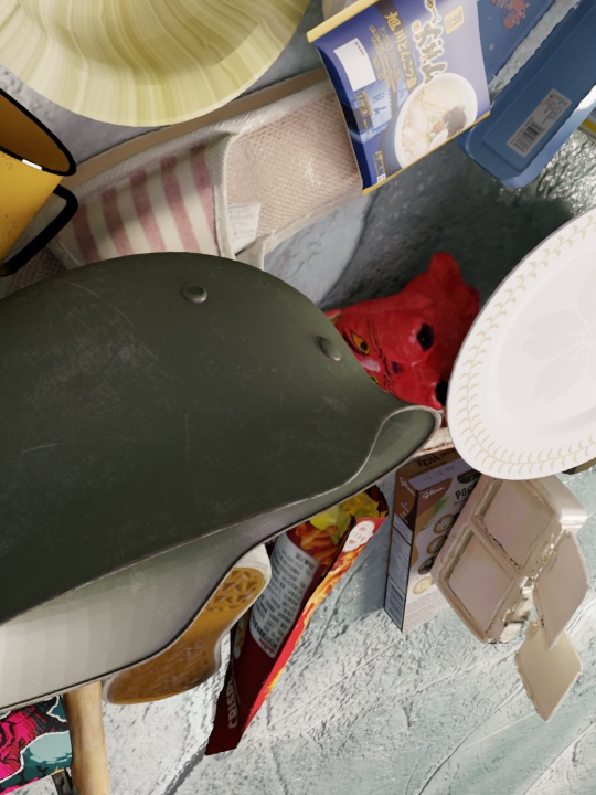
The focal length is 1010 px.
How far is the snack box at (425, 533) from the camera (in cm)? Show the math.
Endpoints: (448, 449), (402, 632)
Real size ≈ 16.7 cm
Size in the image = √((448 - 402)² + (632 - 449)²) = 189 px
Depth = focal length · real size / size in the image = 1010 · 16.7 / 189 = 89.2 cm
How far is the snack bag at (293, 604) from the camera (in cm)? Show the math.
Endpoints: (377, 489), (204, 753)
Real size ≈ 22.4 cm
Size in the image = √((377 - 204)² + (753 - 489)²) = 316 px
Depth = focal length · real size / size in the image = 1010 · 22.4 / 316 = 71.6 cm
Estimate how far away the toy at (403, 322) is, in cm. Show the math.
Endpoints: (366, 300), (440, 408)
Real size ≈ 8.9 cm
Size in the image = √((440 - 366)² + (408 - 300)²) = 131 px
Depth = focal length · real size / size in the image = 1010 · 8.9 / 131 = 68.6 cm
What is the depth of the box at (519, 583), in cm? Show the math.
Endpoints: (546, 476), (546, 720)
Real size ≈ 19.0 cm
Size in the image = 720 - 476 = 244 px
Depth = focal length · real size / size in the image = 1010 · 19.0 / 244 = 78.6 cm
